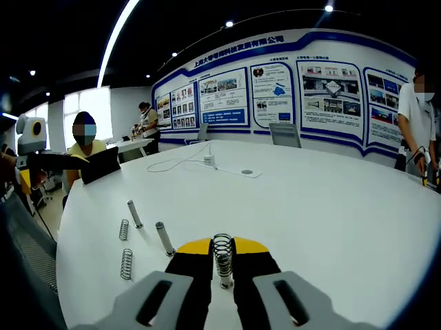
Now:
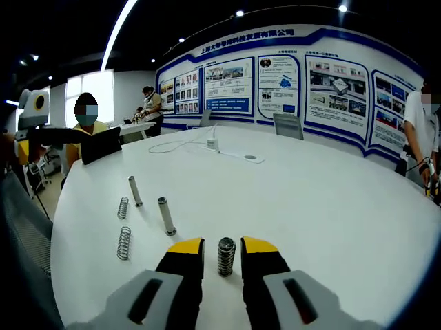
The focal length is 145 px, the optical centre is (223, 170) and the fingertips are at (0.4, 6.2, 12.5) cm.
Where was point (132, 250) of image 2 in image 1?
[134, 271]
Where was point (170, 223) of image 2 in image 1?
[169, 245]
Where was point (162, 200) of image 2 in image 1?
[159, 225]
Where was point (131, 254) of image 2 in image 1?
[134, 274]
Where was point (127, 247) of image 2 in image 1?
[130, 268]
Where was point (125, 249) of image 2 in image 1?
[127, 270]
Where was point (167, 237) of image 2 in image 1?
[167, 257]
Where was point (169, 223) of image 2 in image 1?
[169, 245]
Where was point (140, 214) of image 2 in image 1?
[141, 236]
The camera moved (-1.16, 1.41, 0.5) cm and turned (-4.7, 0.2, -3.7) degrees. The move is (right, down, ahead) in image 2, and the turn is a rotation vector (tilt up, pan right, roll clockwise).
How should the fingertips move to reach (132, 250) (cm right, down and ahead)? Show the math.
Same point in image 1: (134, 271)
Lens distortion: too large to triangulate
Depth by eye ≈ 14.3 cm
Right of the camera ≈ -12.1 cm
Down from the camera ≈ 10.7 cm
Offset = (right, down, depth) - fingertips = (-12.1, 10.7, 14.3) - (0.4, 6.2, 12.5) = (-12.5, 4.5, 1.8) cm
Is that point where the fingertips would close? no
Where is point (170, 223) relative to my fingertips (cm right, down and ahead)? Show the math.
Same point in image 1: (169, 245)
Lens distortion: too large to triangulate
Depth by eye ≈ 17.4 cm
Right of the camera ≈ -7.0 cm
Down from the camera ≈ 7.1 cm
Offset = (right, down, depth) - fingertips = (-7.0, 7.1, 17.4) - (0.4, 6.2, 12.5) = (-7.4, 0.9, 4.9) cm
Is that point where the fingertips would close? no
